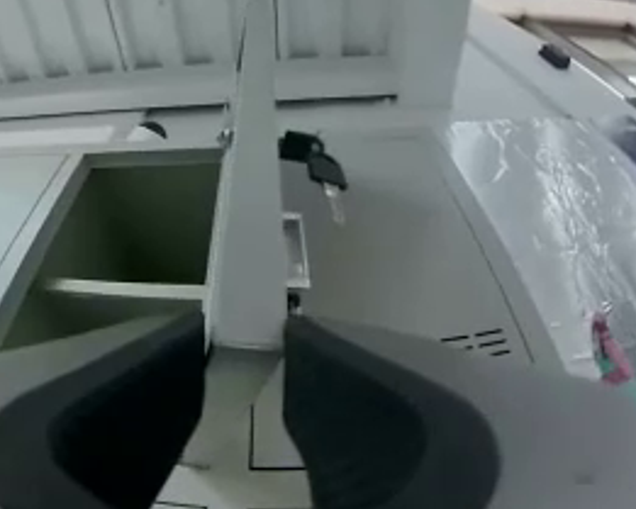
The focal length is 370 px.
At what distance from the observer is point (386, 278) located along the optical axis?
40.8 cm

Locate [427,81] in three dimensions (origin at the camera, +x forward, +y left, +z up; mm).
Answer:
(1407, -477, 680)

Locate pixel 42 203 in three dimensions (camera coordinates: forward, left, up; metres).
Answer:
(0.440, 0.392, 0.052)

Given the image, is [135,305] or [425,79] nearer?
[135,305]

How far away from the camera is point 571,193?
2.082 ft

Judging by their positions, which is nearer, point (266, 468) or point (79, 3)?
point (266, 468)

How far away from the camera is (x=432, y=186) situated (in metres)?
0.499

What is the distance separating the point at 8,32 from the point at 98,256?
5.056 ft

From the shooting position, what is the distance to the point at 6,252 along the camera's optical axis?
0.382 metres

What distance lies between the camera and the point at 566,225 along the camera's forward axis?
1.929 ft

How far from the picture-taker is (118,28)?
4.016ft

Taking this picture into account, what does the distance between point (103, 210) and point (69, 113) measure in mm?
1173

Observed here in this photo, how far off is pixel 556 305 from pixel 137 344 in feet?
1.734

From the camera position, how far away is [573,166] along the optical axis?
675mm

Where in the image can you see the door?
[244,179]

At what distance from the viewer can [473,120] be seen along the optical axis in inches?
56.62

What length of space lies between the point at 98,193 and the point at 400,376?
0.633 metres

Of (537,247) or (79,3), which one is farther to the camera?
(79,3)
